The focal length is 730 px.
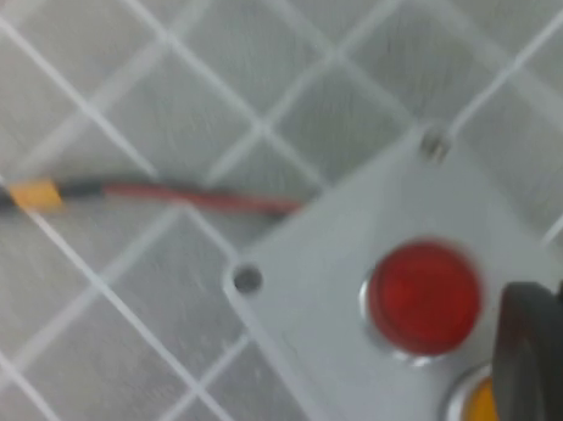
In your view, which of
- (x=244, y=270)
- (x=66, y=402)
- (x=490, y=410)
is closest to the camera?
(x=490, y=410)

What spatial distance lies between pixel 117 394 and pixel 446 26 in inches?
6.94

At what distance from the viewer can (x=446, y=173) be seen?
0.630ft

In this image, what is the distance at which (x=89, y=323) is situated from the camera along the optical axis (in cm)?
25.2

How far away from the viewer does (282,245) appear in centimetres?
18.8

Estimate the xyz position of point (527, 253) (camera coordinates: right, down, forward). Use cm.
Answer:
(6.2, 1.1, 18.8)

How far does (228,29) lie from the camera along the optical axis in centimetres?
27.6

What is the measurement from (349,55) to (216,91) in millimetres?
51

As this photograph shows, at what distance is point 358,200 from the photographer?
190mm

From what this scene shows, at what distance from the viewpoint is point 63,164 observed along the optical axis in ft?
0.871

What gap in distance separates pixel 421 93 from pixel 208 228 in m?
0.091

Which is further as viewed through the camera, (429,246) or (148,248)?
(148,248)

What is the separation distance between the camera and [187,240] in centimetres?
25.8

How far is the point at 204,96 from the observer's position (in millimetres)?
271

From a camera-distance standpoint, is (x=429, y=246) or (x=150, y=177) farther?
(x=150, y=177)

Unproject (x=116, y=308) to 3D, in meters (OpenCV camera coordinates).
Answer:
(-0.057, 0.034, 0.253)

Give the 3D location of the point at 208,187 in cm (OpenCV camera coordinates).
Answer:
(-2.6, -0.8, 26.2)

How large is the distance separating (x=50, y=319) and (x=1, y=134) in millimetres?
71

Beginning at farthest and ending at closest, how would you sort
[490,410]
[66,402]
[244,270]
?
1. [66,402]
2. [244,270]
3. [490,410]

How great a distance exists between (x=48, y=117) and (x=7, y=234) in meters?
0.045

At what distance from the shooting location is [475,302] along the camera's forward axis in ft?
0.543

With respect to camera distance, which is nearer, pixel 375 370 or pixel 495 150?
pixel 375 370

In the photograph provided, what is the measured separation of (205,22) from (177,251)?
88mm
